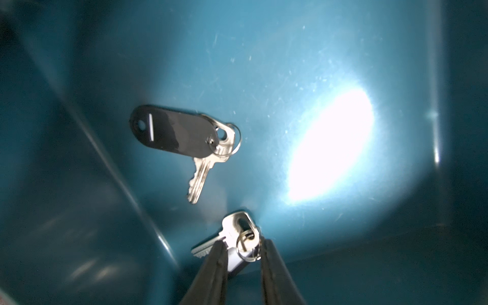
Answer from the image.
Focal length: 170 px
What's the distance from the claw tips to the key located at column 232, row 229? I need it in mm. Use a full sentence.
The gap from the gripper tips to the key located at column 232, row 229 is around 17 mm.

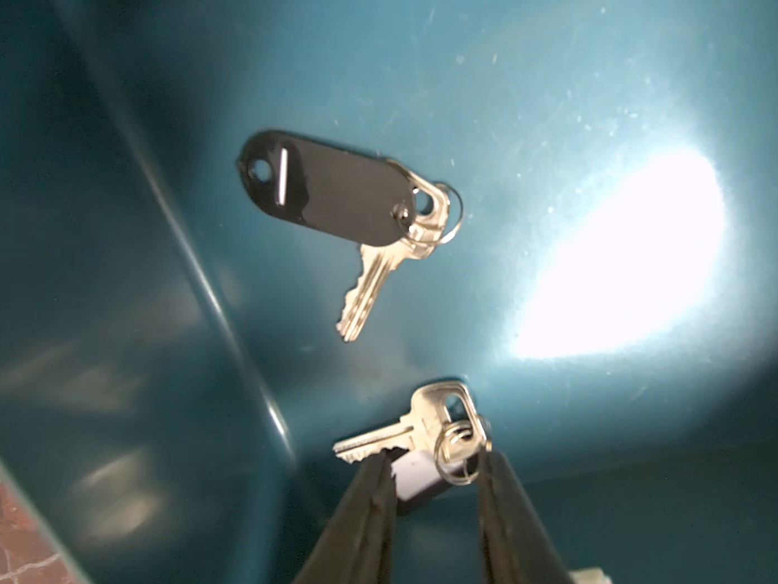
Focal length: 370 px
What's the distance from the claw tips to the key located at column 420, row 239? I need it in mm. Use a full sentence.
The gap from the gripper tips to the key located at column 420, row 239 is around 57 mm.

